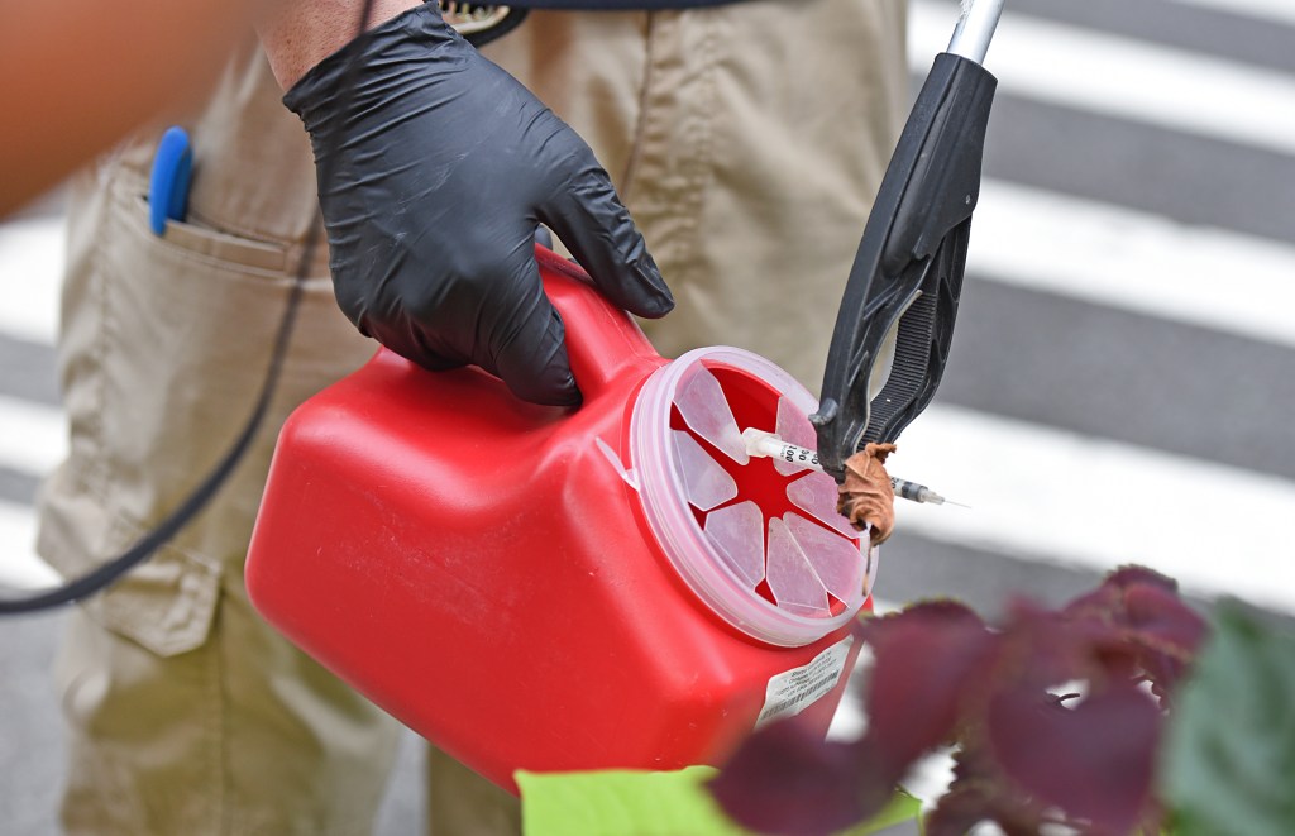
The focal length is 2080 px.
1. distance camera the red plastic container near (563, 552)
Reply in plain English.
Close to 803mm.
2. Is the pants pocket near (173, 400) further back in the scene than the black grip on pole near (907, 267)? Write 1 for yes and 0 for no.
1
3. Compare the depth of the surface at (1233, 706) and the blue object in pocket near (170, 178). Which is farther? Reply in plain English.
It's the blue object in pocket near (170, 178).
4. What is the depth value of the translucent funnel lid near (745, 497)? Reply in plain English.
Close to 860mm.
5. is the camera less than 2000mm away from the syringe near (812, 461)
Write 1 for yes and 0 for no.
1
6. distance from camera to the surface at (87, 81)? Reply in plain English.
Close to 643mm.
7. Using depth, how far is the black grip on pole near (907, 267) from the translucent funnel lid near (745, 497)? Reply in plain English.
Estimated: 137mm.
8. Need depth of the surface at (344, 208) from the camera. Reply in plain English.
Somewhere near 888mm.
